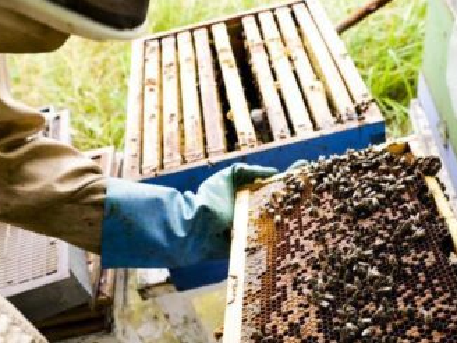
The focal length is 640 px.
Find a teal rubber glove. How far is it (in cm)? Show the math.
Position in the image: (172, 220)
Edge pixels: (103, 241), (276, 173)
Span in the image = sqrt((276 - 103)^2 + (241 - 173)^2) = 186 px
True span ≈ 27.3 cm
Depth = focal length * true span / span in the image = 640 * 27.3 / 186 = 93.9 cm
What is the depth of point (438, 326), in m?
0.717
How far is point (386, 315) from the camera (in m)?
0.735
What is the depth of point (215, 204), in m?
0.948
